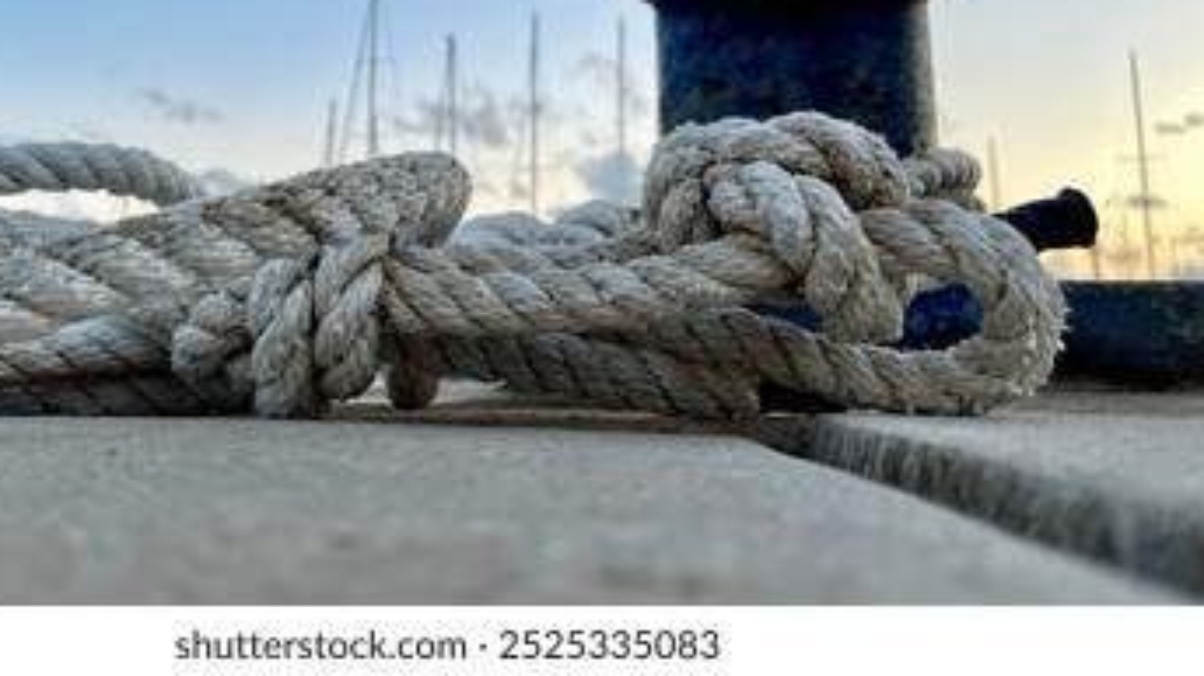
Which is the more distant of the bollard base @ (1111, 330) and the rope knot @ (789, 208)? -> the bollard base
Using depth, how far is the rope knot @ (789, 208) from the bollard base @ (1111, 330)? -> 36.5cm
